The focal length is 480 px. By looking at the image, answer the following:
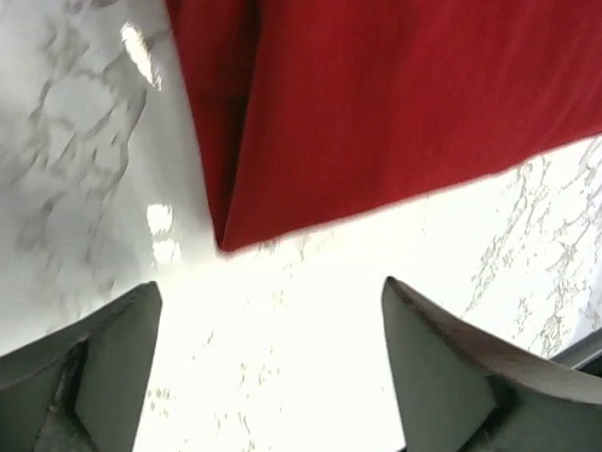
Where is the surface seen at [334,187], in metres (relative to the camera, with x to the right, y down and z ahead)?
(0.010, -0.012, 0.149)

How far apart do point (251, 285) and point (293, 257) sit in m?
0.02

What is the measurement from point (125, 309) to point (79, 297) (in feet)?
0.14

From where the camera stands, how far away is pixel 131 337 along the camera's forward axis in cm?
11.8

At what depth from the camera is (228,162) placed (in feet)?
0.47

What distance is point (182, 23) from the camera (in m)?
0.12

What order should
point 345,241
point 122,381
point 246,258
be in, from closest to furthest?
point 122,381, point 246,258, point 345,241

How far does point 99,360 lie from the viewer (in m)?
0.10

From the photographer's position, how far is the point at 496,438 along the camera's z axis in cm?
7.2

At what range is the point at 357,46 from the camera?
0.13 m

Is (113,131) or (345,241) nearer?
(113,131)

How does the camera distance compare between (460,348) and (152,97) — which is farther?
(152,97)

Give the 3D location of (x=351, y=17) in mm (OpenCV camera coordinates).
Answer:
(13, -53, 123)

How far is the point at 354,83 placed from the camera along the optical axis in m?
0.13

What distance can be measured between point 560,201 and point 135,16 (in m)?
0.27

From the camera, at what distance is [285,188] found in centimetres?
14.2

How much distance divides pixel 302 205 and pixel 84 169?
65 mm

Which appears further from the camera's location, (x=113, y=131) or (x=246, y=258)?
(x=246, y=258)

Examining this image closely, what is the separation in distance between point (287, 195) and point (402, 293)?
0.146 feet

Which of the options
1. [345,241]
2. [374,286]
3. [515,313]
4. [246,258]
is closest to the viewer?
[246,258]

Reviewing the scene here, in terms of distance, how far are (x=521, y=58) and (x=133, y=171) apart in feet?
0.44

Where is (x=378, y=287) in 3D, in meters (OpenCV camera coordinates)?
(0.037, 0.030, 0.230)

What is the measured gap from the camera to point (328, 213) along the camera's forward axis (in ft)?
0.51
